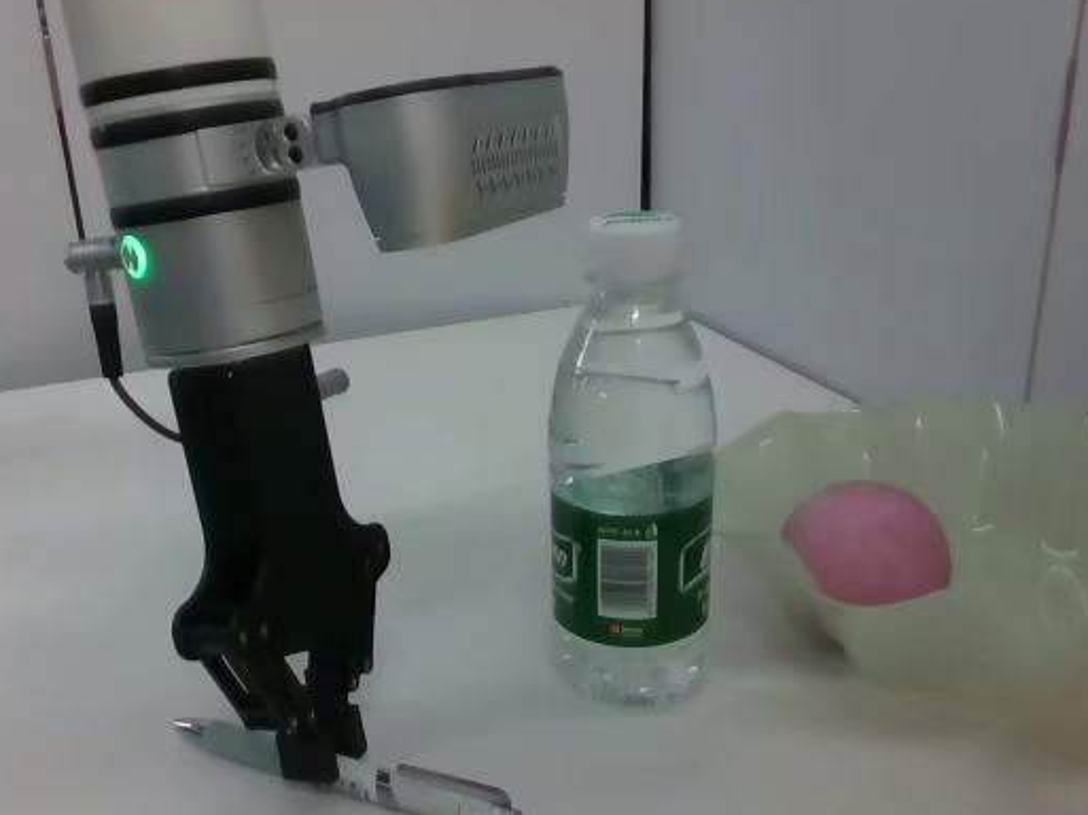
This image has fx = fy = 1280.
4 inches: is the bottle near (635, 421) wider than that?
no
